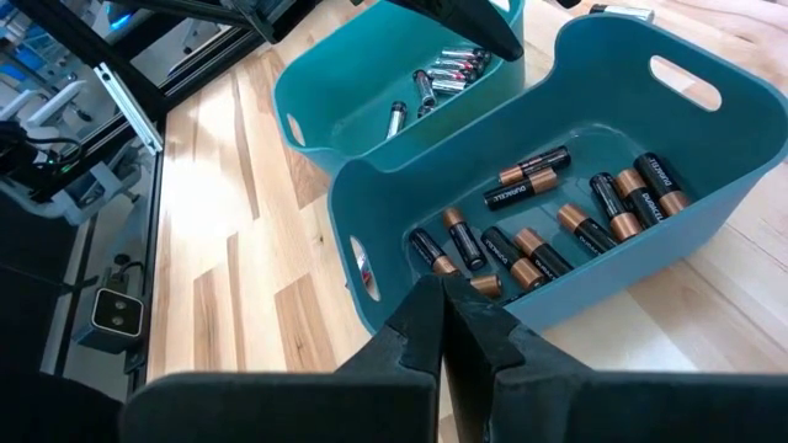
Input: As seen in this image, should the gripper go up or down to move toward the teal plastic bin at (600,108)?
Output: up
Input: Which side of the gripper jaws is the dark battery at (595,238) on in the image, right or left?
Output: right
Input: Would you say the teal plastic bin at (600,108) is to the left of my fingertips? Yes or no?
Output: no
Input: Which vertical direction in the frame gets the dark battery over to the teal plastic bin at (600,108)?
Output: up
